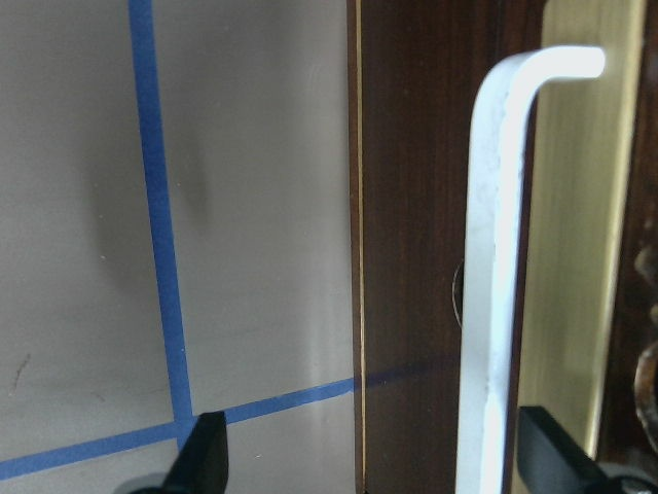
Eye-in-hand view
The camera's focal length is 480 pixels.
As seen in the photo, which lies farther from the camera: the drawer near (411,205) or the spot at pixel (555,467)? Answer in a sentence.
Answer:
In this photo, of the drawer near (411,205) and the spot at pixel (555,467), the more distant one is the drawer near (411,205).
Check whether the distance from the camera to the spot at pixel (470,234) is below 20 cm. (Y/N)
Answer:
Y.
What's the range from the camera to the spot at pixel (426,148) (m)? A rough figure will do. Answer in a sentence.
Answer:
From where the picture was taken, the spot at pixel (426,148) is about 0.21 m away.
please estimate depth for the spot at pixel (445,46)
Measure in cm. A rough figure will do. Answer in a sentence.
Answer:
From the lens, the spot at pixel (445,46) is about 19 cm away.
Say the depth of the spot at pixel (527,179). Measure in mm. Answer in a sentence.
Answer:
The distance from the camera to the spot at pixel (527,179) is 146 mm.
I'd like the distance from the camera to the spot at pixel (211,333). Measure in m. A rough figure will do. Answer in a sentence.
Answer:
Along the camera's viewing axis, the spot at pixel (211,333) is 0.26 m out.
